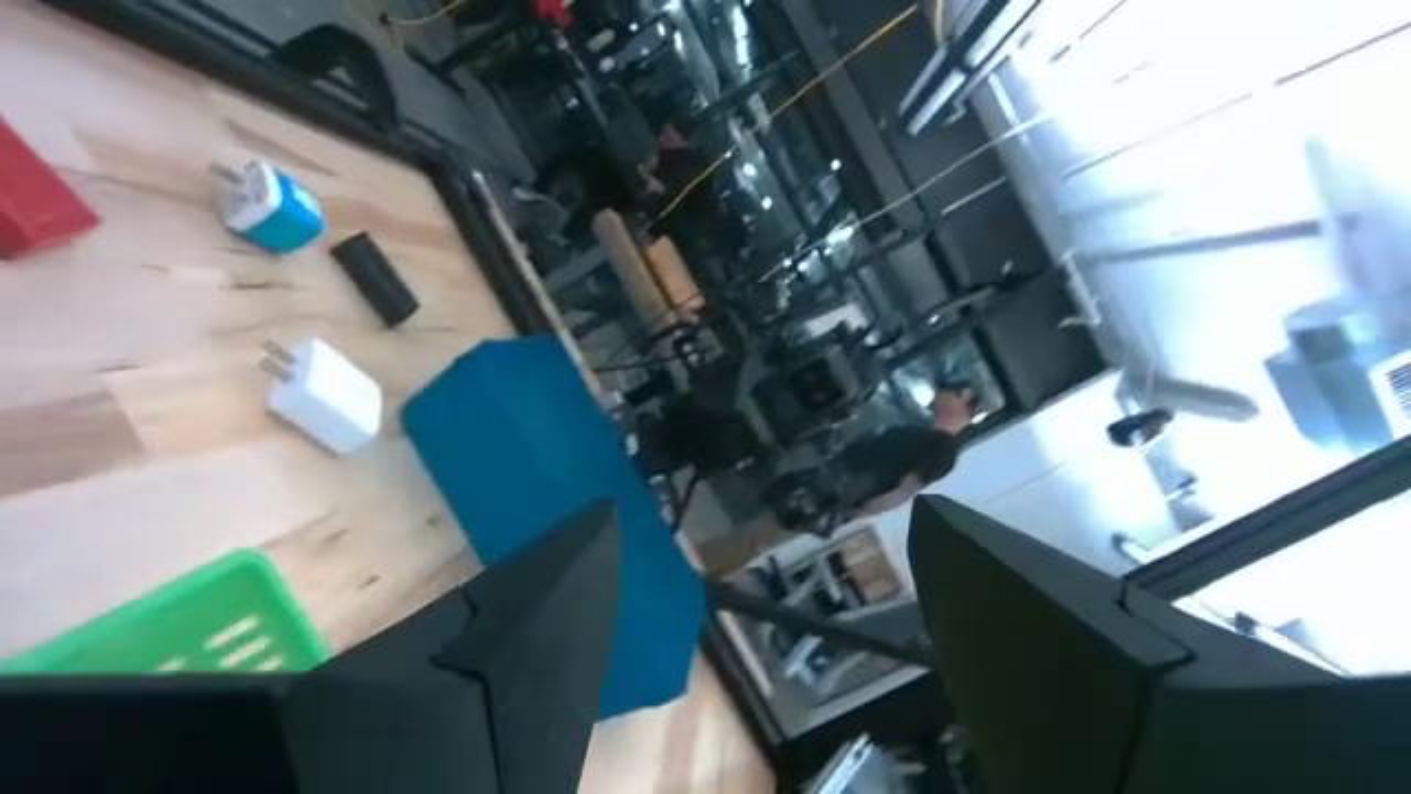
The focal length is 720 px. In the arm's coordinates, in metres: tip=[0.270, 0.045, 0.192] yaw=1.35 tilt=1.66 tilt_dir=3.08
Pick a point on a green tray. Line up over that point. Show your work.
Green tray: at (217, 620)
Going straight down, the gripper lands: below the picture
Offset right in the picture ≈ -0.023 m
Offset up in the picture ≈ 0.093 m
Picture right, in the arm's axes = (cos(yaw), sin(yaw)) = (cos(1.35), sin(1.35)) = (0.219, 0.976)
Picture up, in the arm's axes = (-sin(yaw), cos(yaw)) = (-0.976, 0.219)
Move = offset right × picture right + offset up × picture up = -0.023 × (0.219, 0.976) + 0.093 × (-0.976, 0.219) = (-0.096, -0.002) m
Goal = tip + move = (0.270, 0.045) + (-0.096, -0.002) = (0.174, 0.043) m
Length of the move = √((-0.096)² + (-0.002)²) = 0.096 m
Lined up before the move (within 0.02 m)? 0.096 ≥ 0.02, so no
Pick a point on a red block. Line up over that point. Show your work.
Red block: at (47, 217)
Going straight down, the gripper lands: below the picture
Offset right in the picture ≈ -0.179 m
Offset up in the picture ≈ 0.163 m
Picture right, in the arm's axes = (cos(yaw), sin(yaw)) = (cos(1.35), sin(1.35)) = (0.219, 0.976)
Picture up, in the arm's axes = (-sin(yaw), cos(yaw)) = (-0.976, 0.219)
Move = offset right × picture right + offset up × picture up = -0.179 × (0.219, 0.976) + 0.163 × (-0.976, 0.219) = (-0.198, -0.139) m
Goal = tip + move = (0.270, 0.045) + (-0.198, -0.139) = (0.072, -0.094) m
Length of the move = √((-0.198)² + (-0.139)²) = 0.242 m
Lined up before the move (within 0.02 m)? 0.242 ≥ 0.02, so no
